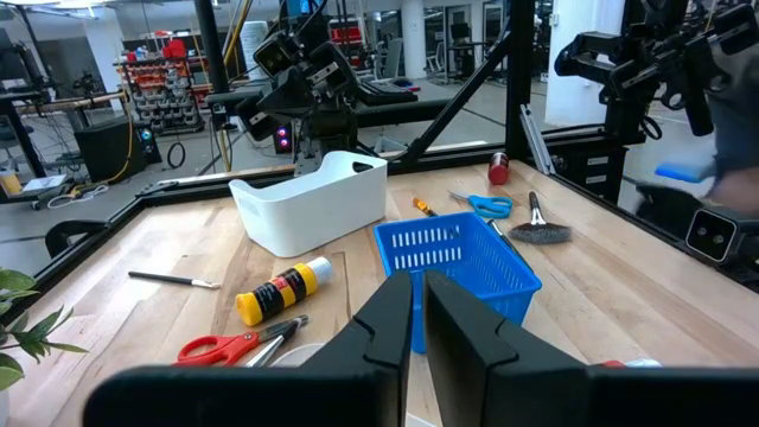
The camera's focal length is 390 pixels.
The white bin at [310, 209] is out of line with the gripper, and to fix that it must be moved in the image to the right.
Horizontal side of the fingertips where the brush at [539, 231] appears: right
